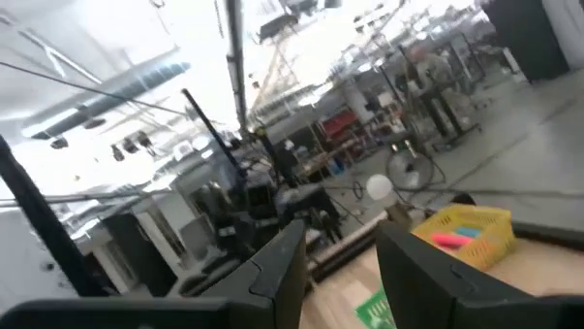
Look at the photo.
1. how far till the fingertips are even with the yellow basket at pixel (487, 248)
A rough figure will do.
29 cm.
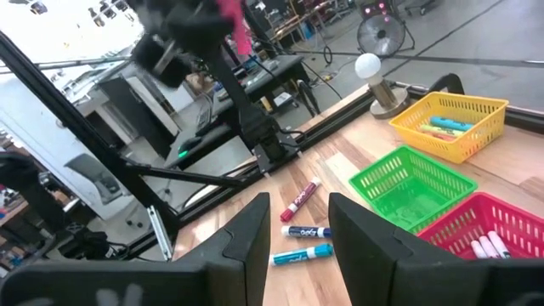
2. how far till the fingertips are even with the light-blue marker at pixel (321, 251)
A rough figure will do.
25 cm.
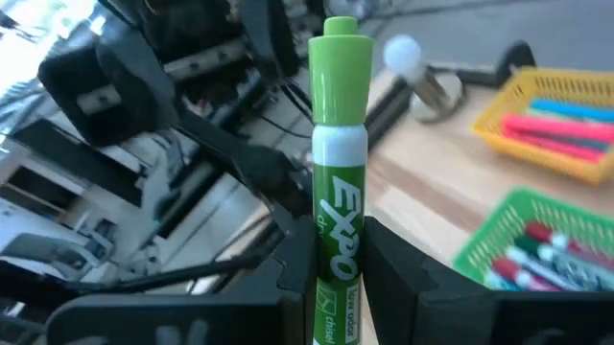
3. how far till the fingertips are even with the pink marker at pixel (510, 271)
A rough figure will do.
16 cm.
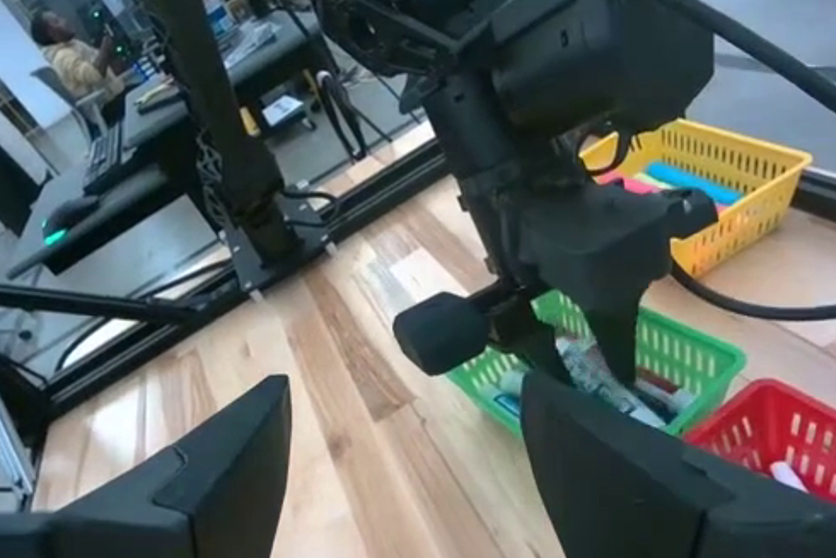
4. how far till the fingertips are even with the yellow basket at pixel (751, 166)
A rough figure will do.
31 cm.
